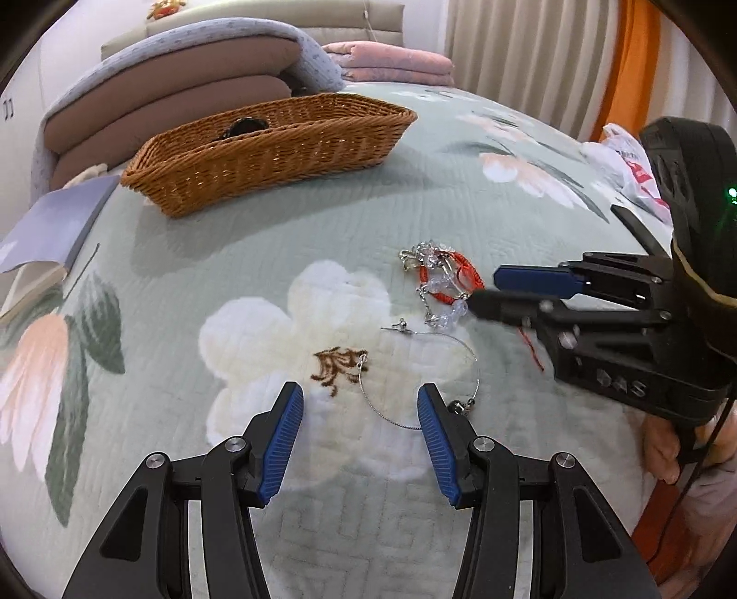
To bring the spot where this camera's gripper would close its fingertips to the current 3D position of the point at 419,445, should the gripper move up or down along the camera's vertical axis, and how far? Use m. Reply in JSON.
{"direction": "down", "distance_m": 0.022}

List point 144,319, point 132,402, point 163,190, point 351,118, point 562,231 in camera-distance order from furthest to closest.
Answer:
point 562,231, point 351,118, point 163,190, point 144,319, point 132,402

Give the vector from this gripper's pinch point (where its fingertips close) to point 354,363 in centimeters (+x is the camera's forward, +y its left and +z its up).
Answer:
(0.6, 0.4, 1.1)

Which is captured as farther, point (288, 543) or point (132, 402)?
point (132, 402)

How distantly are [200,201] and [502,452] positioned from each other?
27.0 centimetres

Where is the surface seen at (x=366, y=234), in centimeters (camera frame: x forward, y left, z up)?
(19.8, -0.2, 5.8)

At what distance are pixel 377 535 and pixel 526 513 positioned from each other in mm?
69

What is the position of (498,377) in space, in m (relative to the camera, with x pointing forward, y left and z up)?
(0.134, -0.071, -0.032)

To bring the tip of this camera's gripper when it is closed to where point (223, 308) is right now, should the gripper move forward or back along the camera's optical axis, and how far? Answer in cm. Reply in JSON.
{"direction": "forward", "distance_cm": 2.2}

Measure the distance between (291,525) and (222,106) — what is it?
0.69 metres

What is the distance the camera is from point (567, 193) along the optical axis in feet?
0.99

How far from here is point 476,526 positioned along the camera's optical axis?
0.156 feet

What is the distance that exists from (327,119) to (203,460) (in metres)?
0.41

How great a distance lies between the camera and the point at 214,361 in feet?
0.43

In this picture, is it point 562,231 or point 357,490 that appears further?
point 562,231

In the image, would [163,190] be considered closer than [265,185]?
Yes

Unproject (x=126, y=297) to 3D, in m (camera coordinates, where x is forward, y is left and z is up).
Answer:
(0.154, 0.172, 0.013)

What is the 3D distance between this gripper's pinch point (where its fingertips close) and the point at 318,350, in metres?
0.03

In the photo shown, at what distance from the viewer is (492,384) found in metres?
0.13

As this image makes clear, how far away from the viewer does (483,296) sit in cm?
15.1

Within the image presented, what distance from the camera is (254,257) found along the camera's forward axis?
0.590 ft

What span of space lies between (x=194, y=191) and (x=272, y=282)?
125mm

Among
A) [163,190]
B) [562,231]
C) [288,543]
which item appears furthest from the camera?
[562,231]

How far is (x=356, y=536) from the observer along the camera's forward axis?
0.292ft

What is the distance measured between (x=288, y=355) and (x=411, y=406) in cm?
6.4

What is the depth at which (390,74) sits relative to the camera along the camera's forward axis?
0.97m

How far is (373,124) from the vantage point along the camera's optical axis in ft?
0.69
